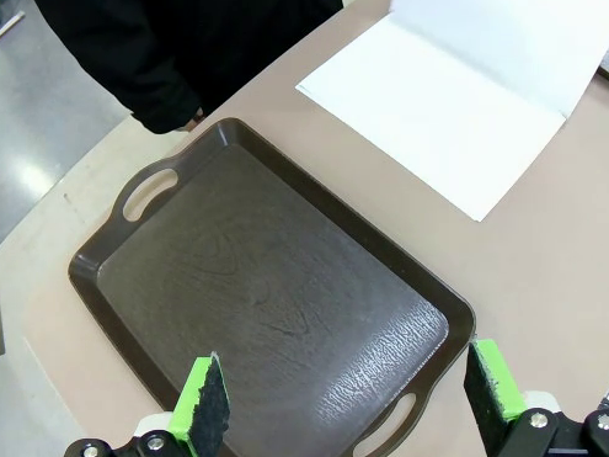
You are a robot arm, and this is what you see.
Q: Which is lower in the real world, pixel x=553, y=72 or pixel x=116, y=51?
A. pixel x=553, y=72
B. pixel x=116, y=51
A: A. pixel x=553, y=72
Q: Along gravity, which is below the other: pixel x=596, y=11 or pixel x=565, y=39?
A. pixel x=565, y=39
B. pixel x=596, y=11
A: A. pixel x=565, y=39
